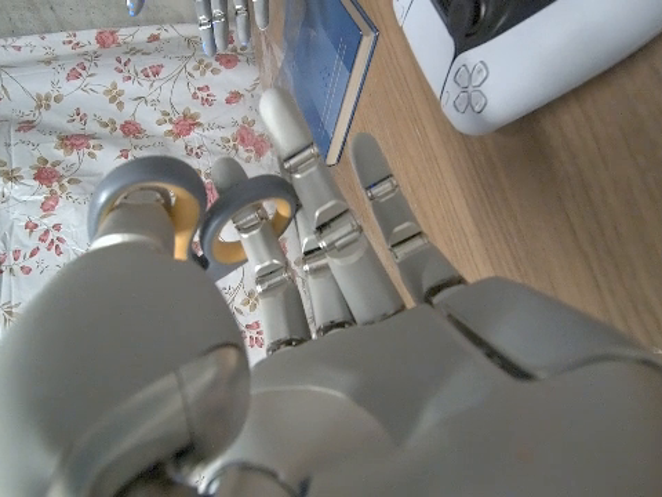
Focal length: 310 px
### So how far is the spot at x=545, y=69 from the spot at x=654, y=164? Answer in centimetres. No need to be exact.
approximately 6 cm

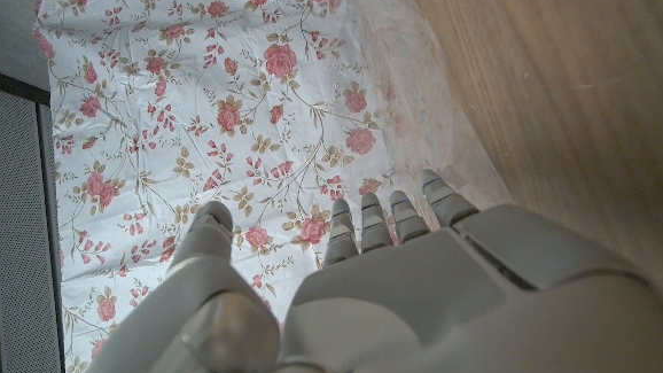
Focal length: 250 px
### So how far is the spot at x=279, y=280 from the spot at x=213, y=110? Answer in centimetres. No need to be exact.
approximately 41 cm

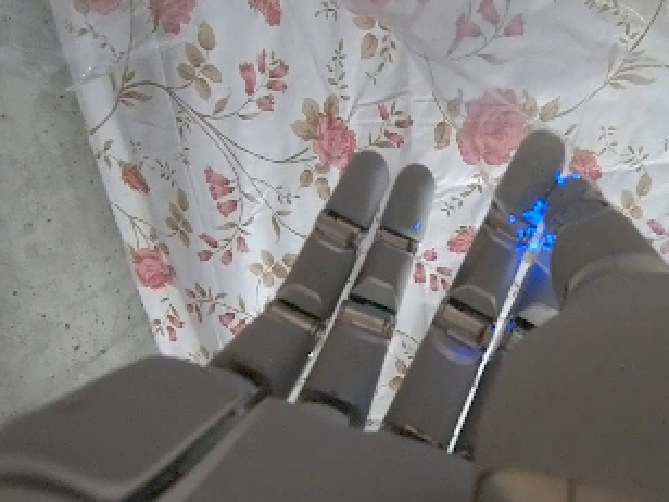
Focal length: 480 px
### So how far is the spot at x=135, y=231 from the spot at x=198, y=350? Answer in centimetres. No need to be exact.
approximately 18 cm

